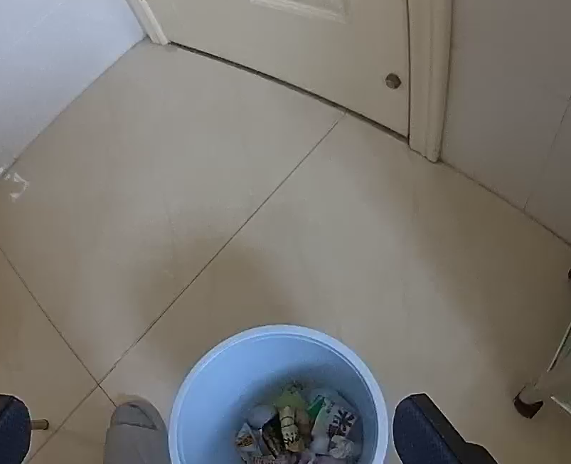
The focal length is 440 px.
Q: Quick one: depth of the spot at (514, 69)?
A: Depth: 51.5 centimetres.
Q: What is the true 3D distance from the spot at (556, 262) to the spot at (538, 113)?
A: Close to 27.4 centimetres.
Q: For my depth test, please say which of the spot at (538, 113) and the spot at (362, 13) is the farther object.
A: The spot at (362, 13), I'd say.
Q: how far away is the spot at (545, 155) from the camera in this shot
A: Approximately 58.4 centimetres.
